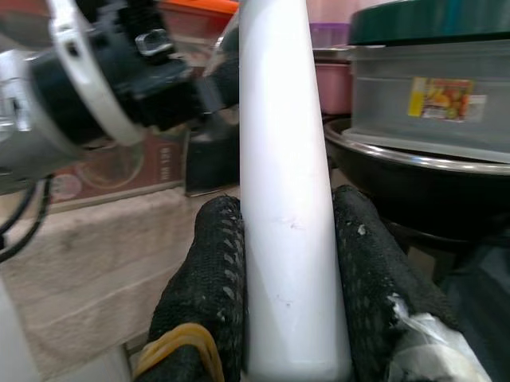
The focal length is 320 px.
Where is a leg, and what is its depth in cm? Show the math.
Location: (287, 159)
Edges: (241, 192), (330, 189)
Size in the image = sqrt((330 - 241)**2 + (192 - 189)**2) = 89 px
Physical size ~ 2.4 cm
Depth = focal length * physical size / size in the image = 320 * 2.4 / 89 = 8.6 cm
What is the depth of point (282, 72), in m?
0.095
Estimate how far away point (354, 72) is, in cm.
55.2
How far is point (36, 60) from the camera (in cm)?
13.3
